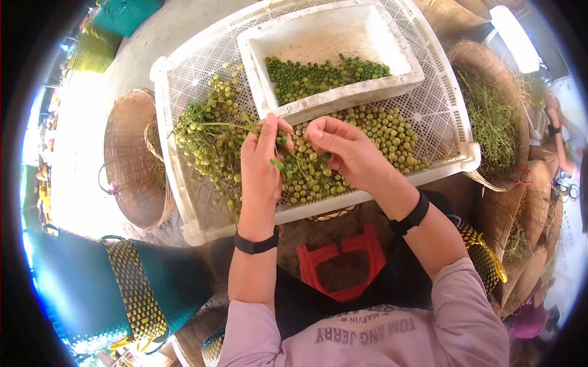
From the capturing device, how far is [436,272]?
260 millimetres

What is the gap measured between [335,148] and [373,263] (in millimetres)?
566

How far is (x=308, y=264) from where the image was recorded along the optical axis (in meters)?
0.80

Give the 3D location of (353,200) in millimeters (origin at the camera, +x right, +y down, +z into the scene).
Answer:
(90, 20, 377)

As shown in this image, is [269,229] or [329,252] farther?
[329,252]

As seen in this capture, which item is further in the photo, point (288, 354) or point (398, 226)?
point (398, 226)

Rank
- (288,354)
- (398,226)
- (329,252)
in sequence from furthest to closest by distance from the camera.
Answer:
(329,252), (398,226), (288,354)

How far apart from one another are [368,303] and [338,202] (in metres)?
0.34

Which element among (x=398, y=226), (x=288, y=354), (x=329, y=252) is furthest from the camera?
(x=329, y=252)

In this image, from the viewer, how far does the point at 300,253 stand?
935 mm

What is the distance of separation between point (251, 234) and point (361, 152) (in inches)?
7.30

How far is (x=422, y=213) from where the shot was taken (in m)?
0.24

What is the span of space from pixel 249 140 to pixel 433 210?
0.947ft

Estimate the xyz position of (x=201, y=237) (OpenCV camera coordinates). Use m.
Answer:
(-0.288, 0.124, 0.435)

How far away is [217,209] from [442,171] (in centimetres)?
57.5

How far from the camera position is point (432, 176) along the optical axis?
357 mm

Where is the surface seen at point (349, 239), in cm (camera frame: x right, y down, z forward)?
(17.7, 21.7, 80.3)

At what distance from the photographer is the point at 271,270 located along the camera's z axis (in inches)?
12.07

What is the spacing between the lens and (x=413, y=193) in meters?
0.24

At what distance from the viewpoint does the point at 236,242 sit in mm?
266

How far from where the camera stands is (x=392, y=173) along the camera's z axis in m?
0.23

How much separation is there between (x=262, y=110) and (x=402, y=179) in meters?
0.25
